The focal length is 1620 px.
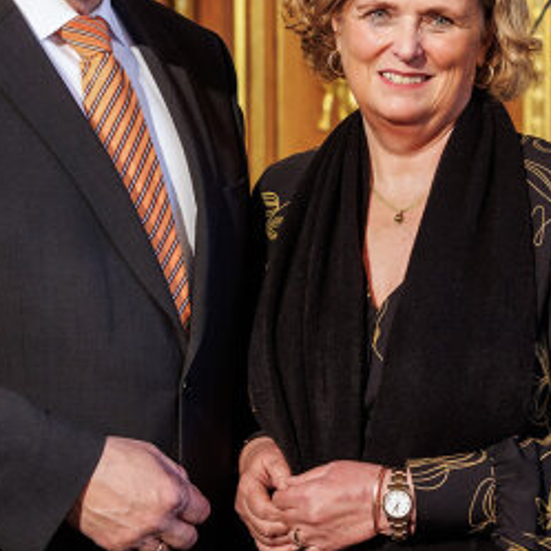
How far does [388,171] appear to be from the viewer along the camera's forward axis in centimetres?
195

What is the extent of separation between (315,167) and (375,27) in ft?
0.63

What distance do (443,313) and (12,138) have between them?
0.50 meters

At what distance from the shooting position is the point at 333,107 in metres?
4.89

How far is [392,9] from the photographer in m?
1.88

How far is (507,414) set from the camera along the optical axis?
69.3 inches

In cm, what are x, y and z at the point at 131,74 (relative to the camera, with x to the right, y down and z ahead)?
(-17, -23, 189)

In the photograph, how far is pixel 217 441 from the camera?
1.83m

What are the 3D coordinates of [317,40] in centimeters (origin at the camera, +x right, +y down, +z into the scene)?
(5, -29, 202)

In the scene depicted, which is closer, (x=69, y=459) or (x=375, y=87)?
(x=69, y=459)

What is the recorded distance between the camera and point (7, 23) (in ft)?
5.71

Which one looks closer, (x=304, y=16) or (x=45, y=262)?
(x=45, y=262)

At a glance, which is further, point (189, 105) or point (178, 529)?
point (189, 105)

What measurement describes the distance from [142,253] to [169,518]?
28 cm

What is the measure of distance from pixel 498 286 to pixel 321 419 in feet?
0.80

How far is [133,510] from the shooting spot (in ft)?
5.29

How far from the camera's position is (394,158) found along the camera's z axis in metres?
1.95

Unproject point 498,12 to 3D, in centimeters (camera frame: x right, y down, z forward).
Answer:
(26, -31, 190)

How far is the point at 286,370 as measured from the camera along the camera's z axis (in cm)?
183

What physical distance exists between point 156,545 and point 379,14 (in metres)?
0.67

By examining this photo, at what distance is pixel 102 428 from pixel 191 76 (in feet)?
1.64
